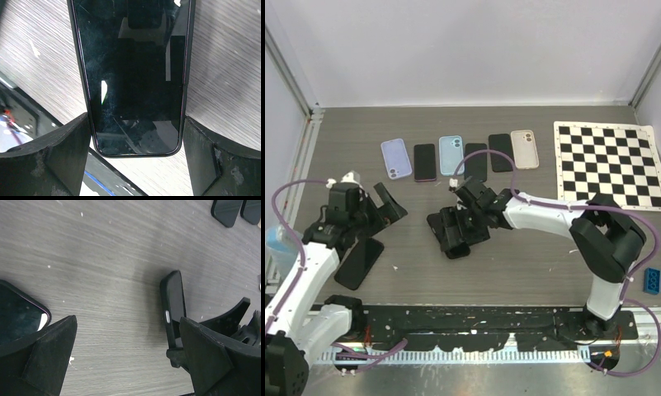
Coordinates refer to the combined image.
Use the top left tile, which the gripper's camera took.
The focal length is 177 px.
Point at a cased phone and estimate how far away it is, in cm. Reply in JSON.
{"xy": [134, 61], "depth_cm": 11.5}
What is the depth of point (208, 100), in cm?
14.5
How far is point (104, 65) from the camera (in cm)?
11.7
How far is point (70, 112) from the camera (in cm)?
25.5
